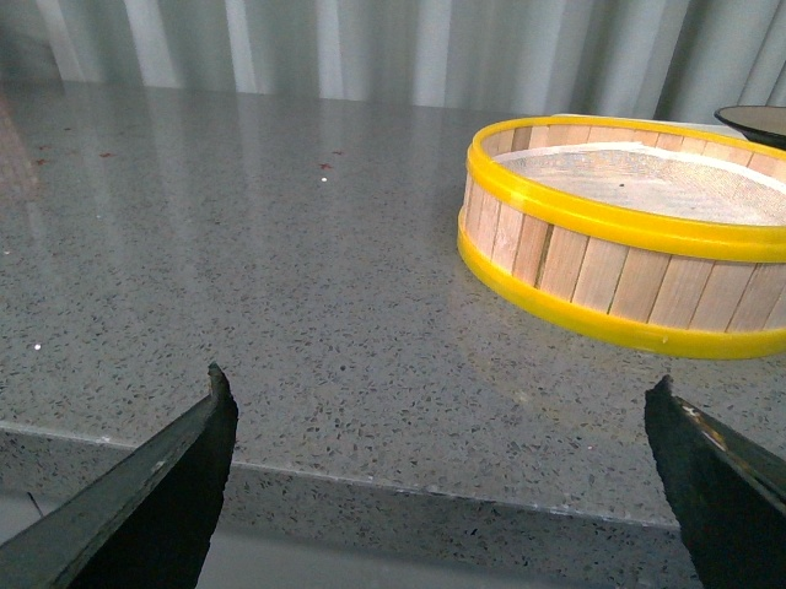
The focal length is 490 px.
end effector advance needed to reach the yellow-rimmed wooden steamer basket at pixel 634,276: 0.12 m
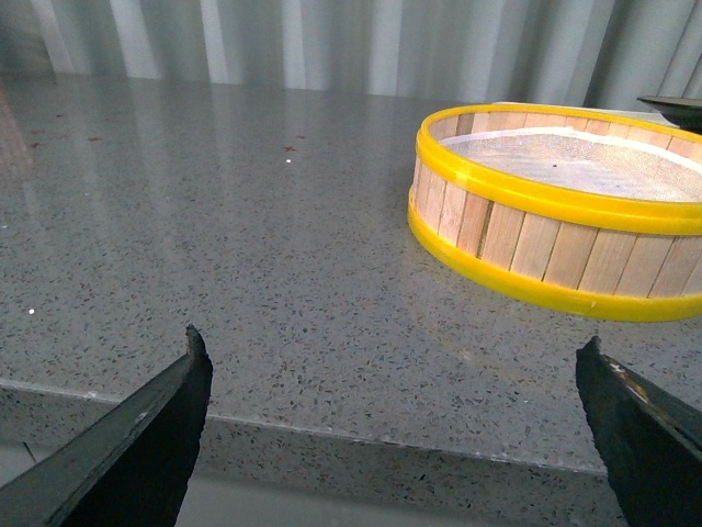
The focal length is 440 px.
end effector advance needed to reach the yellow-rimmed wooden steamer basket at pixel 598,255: 0.12 m
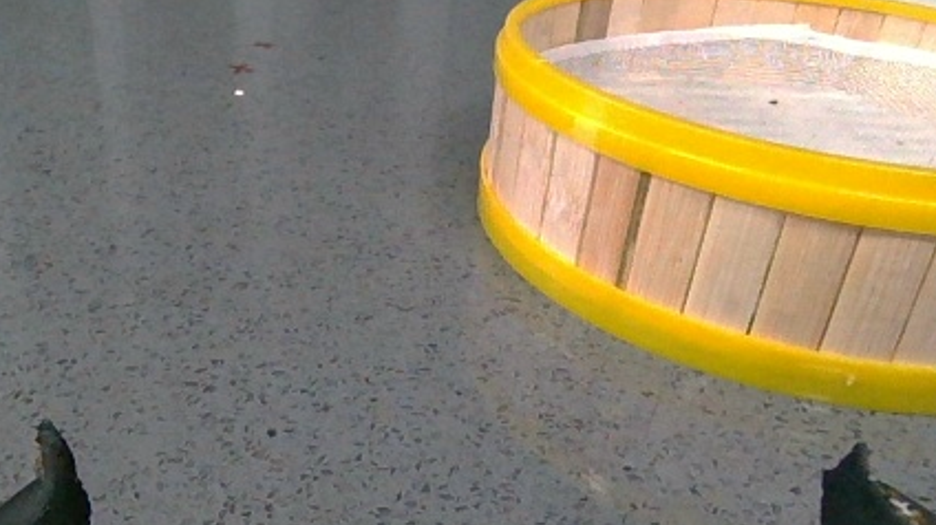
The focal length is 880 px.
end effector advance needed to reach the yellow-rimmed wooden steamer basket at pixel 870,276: 0.11 m
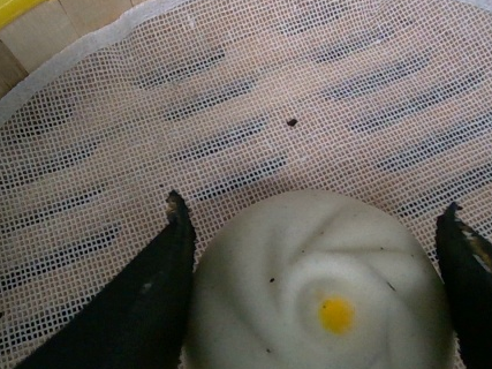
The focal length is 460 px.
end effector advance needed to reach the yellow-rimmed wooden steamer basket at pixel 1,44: 0.03 m
